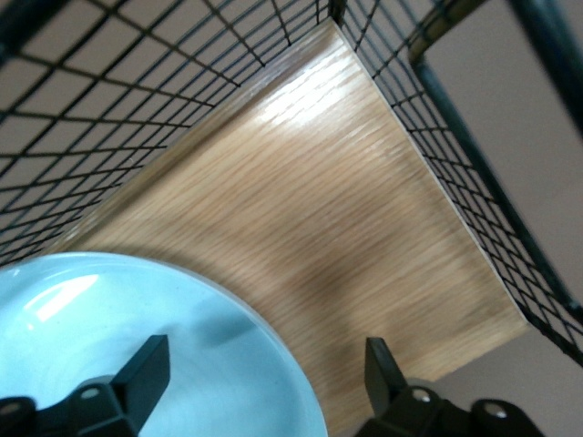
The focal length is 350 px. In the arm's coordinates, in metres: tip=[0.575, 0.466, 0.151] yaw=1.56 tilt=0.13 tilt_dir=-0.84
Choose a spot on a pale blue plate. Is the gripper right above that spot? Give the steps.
Pale blue plate: pixel (92, 319)
Spot straight below the gripper: (270, 348)
Error right in the image ≈ -0.078 m
Error up in the image ≈ 0.017 m
Image right, in the arm's axes = (cos(yaw), sin(yaw)) = (cos(1.56), sin(1.56)) = (0.011, 1.000)
Image up, in the arm's axes = (-sin(yaw), cos(yaw)) = (-1.000, 0.011)
Move = error right × image right + error up × image up = -0.078 × (0.011, 1.000) + 0.017 × (-1.000, 0.011) = (-0.018, -0.078) m
New position = tip + move = (0.575, 0.466) + (-0.018, -0.078) = (0.557, 0.388) m
Length of the move = √((-0.018)² + (-0.078)²) = 0.080 m
Lined up (within 0.02 m)? 0.080 ≥ 0.02, so no
